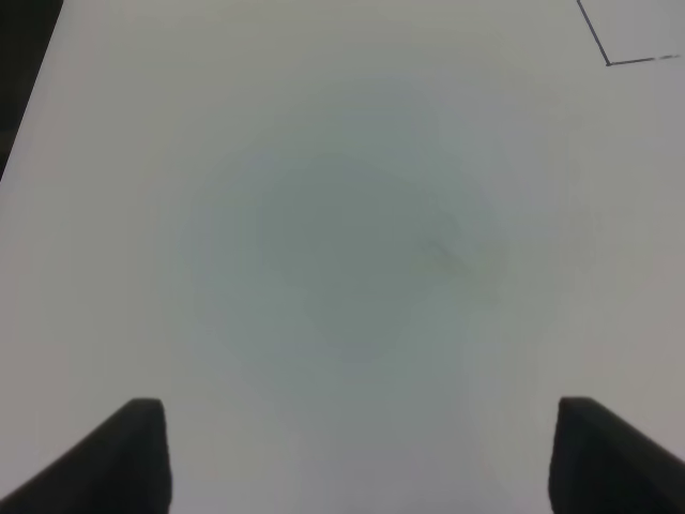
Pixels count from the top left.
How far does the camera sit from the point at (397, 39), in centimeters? 53.1 centimeters
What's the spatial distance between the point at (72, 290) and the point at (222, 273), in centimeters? 9.7 centimeters
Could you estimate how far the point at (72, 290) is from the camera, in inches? 16.6 inches
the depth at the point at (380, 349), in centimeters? 37.6 centimeters
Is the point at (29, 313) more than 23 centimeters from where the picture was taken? Yes
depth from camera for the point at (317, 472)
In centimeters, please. 34.0 centimeters
